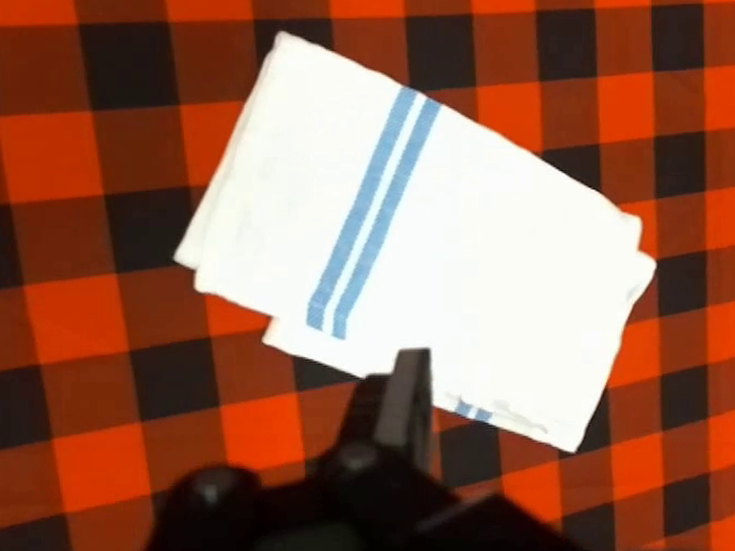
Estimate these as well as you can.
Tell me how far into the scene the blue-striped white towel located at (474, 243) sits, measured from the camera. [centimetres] 45.7
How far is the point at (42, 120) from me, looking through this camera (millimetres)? 405
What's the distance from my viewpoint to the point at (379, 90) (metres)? 0.435
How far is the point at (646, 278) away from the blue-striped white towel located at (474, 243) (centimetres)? 12.3
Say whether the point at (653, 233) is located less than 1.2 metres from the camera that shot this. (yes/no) yes
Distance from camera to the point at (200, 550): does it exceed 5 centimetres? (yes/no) yes
